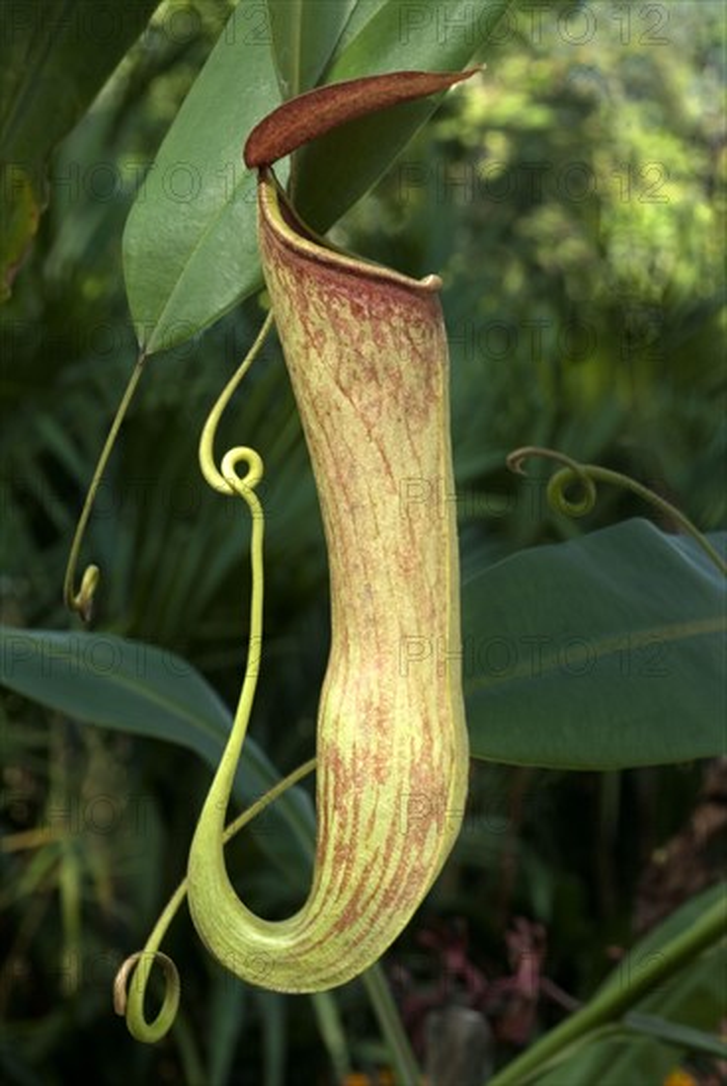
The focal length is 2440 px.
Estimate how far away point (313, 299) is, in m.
0.536
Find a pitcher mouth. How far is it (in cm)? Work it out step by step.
Position in the image: (323, 247)
Opposite edges: (259, 202), (437, 293)
Span in pixels = √((437 - 259)² + (293 - 202)²) = 200 px
Real span ≈ 4.4 cm
Depth = focal length × real span / span in pixels = 2440 × 4.4 / 200 = 53.7 cm
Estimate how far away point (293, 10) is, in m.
0.591
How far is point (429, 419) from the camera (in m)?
0.537
